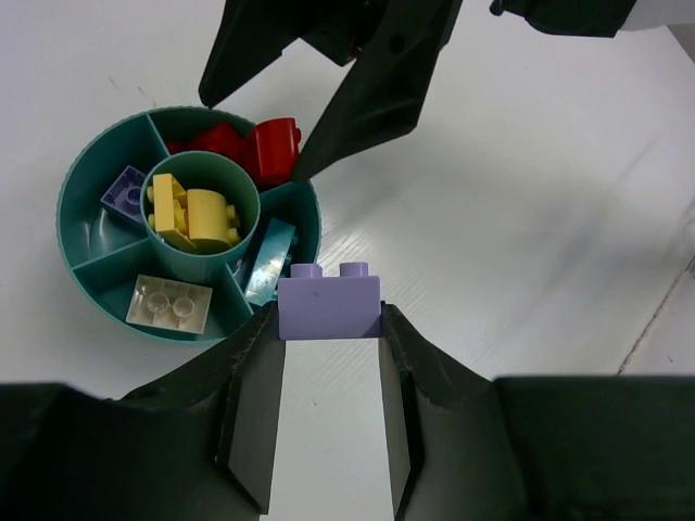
Considering only the image's vertical axis, the way the lilac lego seen at (319,308) lies from the red lego seen at (272,145) is down.
The horizontal direction the red lego seen at (272,145) must move in the image to reach the round teal bowl seen at (134,249) is left.
Relative to the round teal bowl seen at (134,249), the lilac lego seen at (319,308) in camera depth is closer.
The answer for where the red lego seen at (272,145) is vertically in the image relative to the round teal bowl seen at (134,249) is up.
Which way the round teal bowl seen at (134,249) moves to reach the lilac lego seen at (319,308), left or right in the image: right.
Pushing the red lego seen at (272,145) to the lilac lego seen at (319,308) moves it, in depth from the camera, closer
